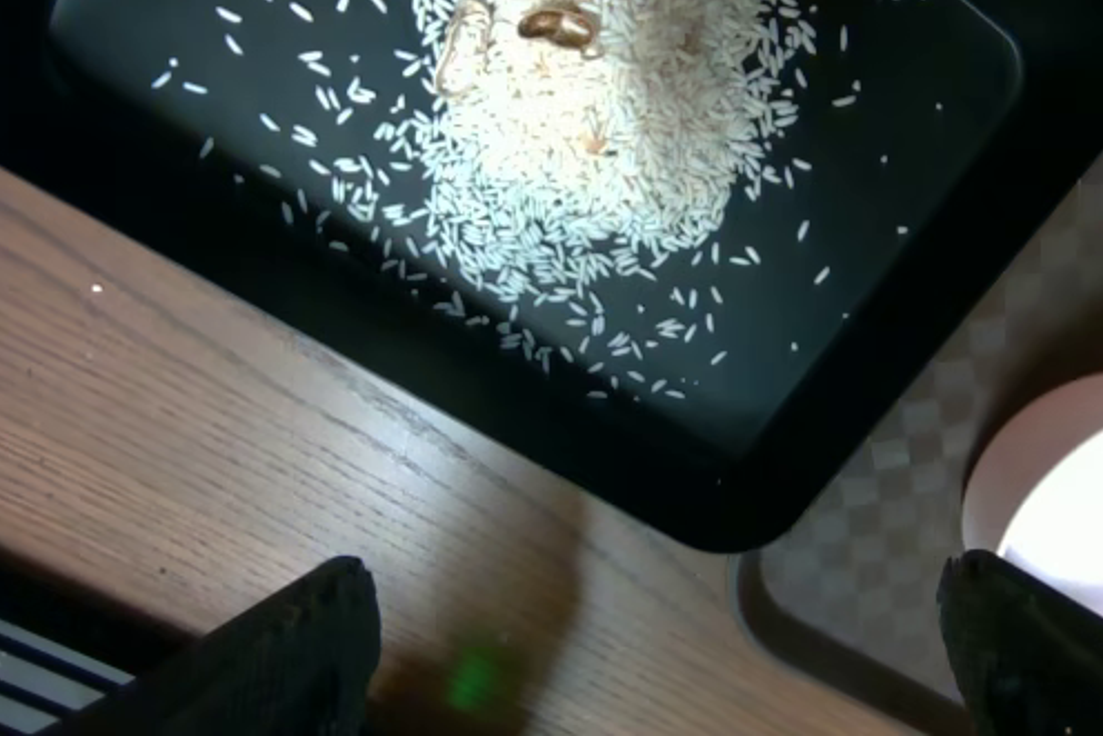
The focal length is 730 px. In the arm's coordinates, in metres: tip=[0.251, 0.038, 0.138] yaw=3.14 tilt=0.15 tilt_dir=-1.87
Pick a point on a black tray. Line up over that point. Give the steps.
Black tray: pixel (1012, 50)
Going straight down, the gripper lands at: (633, 302)
Offset right in the picture ≈ 0.112 m
Offset up in the picture ≈ 0.078 m
Picture right, in the arm's axes = (cos(yaw), sin(yaw)) = (cos(3.14), sin(3.14)) = (-1.000, 0.002)
Picture up, in the arm's axes = (-sin(yaw), cos(yaw)) = (-0.002, -1.000)
Move = offset right × picture right + offset up × picture up = 0.112 × (-1.000, 0.002) + 0.078 × (-0.002, -1.000) = (-0.112, -0.078) m
Goal = tip + move = (0.251, 0.038) + (-0.112, -0.078) = (0.139, -0.040) m
Distance to move = √((-0.112)² + (-0.078)²) = 0.136 m
Lined up before the move (within 0.02 m)? 0.136 ≥ 0.02, so no
